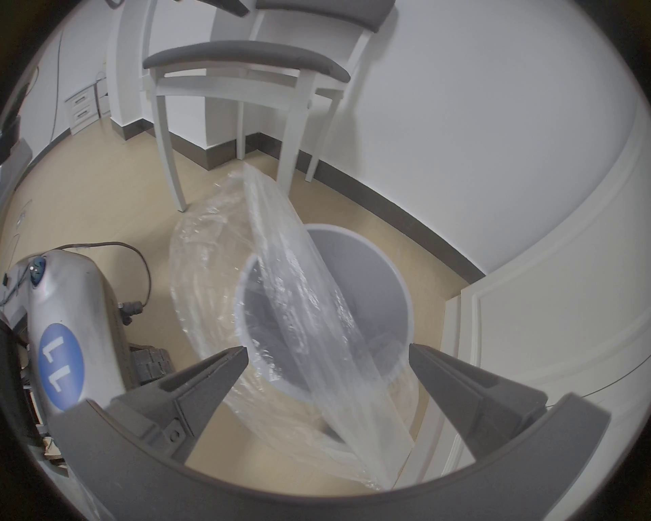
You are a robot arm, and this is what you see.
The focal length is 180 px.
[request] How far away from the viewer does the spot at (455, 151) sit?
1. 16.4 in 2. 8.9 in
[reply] 1
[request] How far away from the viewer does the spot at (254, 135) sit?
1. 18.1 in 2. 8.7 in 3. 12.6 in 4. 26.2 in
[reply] 4
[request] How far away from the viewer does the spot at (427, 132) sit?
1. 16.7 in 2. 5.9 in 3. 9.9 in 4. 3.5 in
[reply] 1
